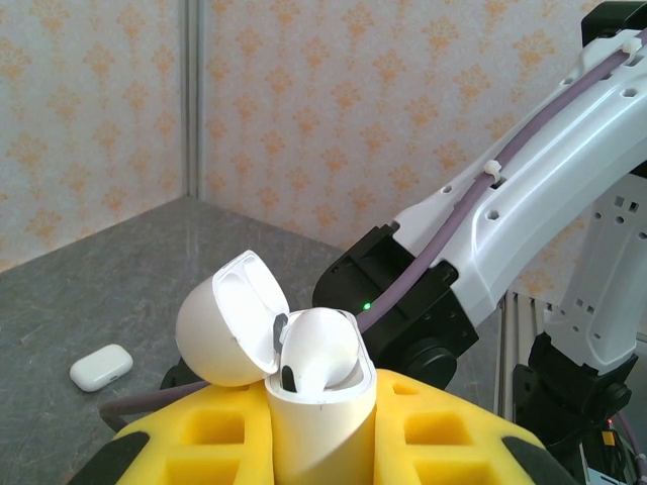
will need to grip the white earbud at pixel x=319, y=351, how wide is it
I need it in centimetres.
1.4 centimetres.

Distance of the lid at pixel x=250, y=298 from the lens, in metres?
0.080 metres.

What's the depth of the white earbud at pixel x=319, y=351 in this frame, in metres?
0.072 metres.

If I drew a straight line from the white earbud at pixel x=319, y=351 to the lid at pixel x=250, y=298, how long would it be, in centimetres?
1.8 centimetres.

